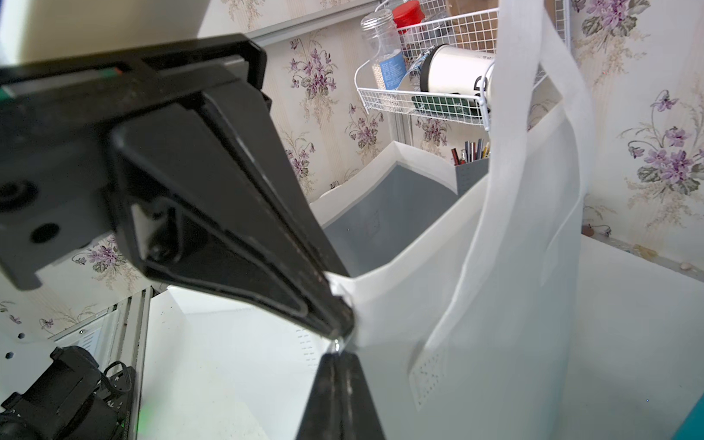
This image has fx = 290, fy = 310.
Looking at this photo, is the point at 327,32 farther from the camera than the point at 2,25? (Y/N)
Y.
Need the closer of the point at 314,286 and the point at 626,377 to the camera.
point at 314,286
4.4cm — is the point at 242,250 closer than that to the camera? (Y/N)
N.
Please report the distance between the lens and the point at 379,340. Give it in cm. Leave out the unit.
9.8
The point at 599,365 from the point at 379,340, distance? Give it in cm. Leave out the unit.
37.9
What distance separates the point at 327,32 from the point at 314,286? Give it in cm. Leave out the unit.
68.8
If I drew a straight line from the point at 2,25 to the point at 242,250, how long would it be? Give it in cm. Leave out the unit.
7.1
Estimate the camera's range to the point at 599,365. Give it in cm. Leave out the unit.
34.6
